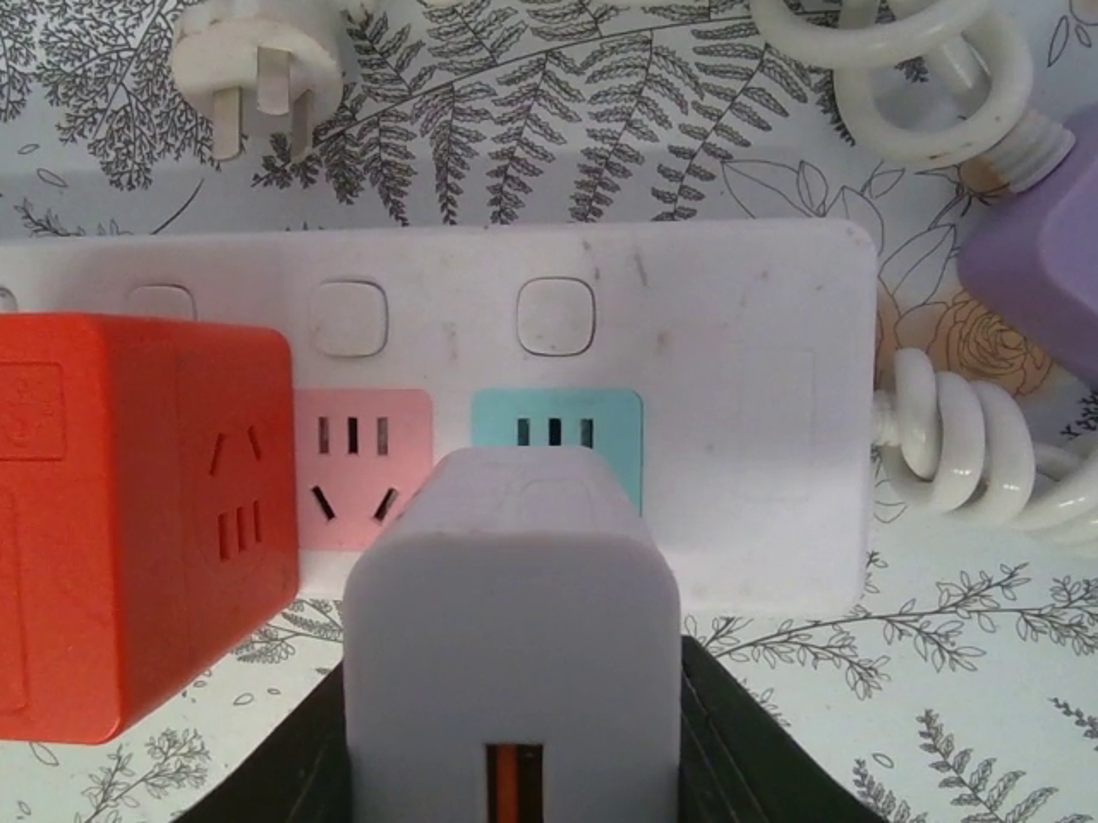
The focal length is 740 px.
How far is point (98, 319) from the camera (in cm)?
9.6
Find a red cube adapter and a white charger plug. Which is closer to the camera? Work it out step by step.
Red cube adapter: pixel (43, 540), depth ≈ 9.7 cm
White charger plug: pixel (256, 50), depth ≈ 14.9 cm
Compare the depths: 9.7 < 14.9
Closer to the camera: red cube adapter
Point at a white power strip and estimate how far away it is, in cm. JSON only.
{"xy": [705, 316], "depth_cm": 14.1}
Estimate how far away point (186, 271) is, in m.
0.153
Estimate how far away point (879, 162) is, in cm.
16.3
